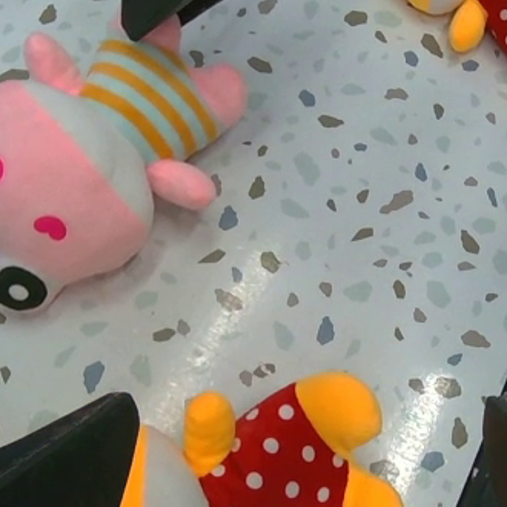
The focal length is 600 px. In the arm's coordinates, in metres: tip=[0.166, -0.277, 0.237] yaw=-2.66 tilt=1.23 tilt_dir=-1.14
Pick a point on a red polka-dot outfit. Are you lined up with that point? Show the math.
Red polka-dot outfit: pixel (275, 495)
Where the gripper would land, going straight down: (273, 477)
Gap right in the image: about 0.001 m
Gap up in the image: about -0.009 m
Image right, in the arm's axes = (cos(yaw), sin(yaw)) = (cos(-2.66), sin(-2.66)) = (-0.886, -0.463)
Image up, in the arm's axes = (-sin(yaw), cos(yaw)) = (0.463, -0.886)
Move = gap right * image right + gap up * image up = 0.001 * (-0.886, -0.463) + (-0.009) * (0.463, -0.886) = (-0.005, 0.008) m
Target = tip + move = (0.166, -0.277) + (-0.005, 0.008) = (0.161, -0.269) m
Distance to move = sqrt((-0.005)^2 + 0.008^2) = 0.009 m
Lined up (within 0.02 m)? 0.009 < 0.02, so yes
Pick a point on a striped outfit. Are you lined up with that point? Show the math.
Striped outfit: pixel (139, 82)
Where the gripper would land, going straight down: (273, 477)
Gap right in the image: about -0.090 m
Gap up in the image: about 0.227 m
Image right, in the arm's axes = (cos(yaw), sin(yaw)) = (cos(-2.66), sin(-2.66)) = (-0.886, -0.463)
Image up, in the arm's axes = (-sin(yaw), cos(yaw)) = (0.463, -0.886)
Move = gap right * image right + gap up * image up = -0.090 * (-0.886, -0.463) + 0.227 * (0.463, -0.886) = (0.185, -0.159) m
Target = tip + move = (0.166, -0.277) + (0.185, -0.159) = (0.351, -0.436) m
Distance to move = sqrt(0.185^2 + (-0.159)^2) = 0.244 m
Lined up (within 0.02 m)? 0.244 >= 0.02, so no
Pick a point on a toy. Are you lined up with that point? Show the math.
Toy: pixel (60, 157)
Where the gripper would land, going straight down: (273, 477)
Gap right in the image: about -0.119 m
Gap up in the image: about 0.157 m
Image right, in the arm's axes = (cos(yaw), sin(yaw)) = (cos(-2.66), sin(-2.66)) = (-0.886, -0.463)
Image up, in the arm's axes = (-sin(yaw), cos(yaw)) = (0.463, -0.886)
Move = gap right * image right + gap up * image up = -0.119 * (-0.886, -0.463) + 0.157 * (0.463, -0.886) = (0.178, -0.084) m
Target = tip + move = (0.166, -0.277) + (0.178, -0.084) = (0.344, -0.361) m
Distance to move = sqrt(0.178^2 + (-0.084)^2) = 0.197 m
Lined up (within 0.02 m)? 0.197 >= 0.02, so no
